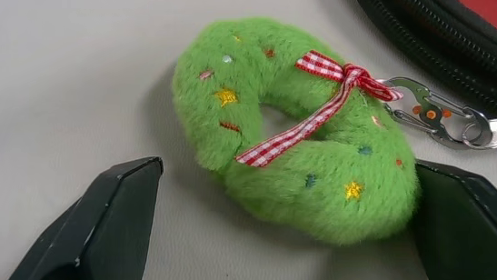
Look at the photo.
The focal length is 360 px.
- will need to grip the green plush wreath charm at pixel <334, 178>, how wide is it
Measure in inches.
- It's about 2.0 inches across.
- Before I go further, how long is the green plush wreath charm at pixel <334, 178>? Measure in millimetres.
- It's about 76 millimetres long.
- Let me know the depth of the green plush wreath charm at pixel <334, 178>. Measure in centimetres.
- 8.5 centimetres.
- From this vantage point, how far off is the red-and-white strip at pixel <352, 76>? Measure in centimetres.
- Maybe 10.0 centimetres.
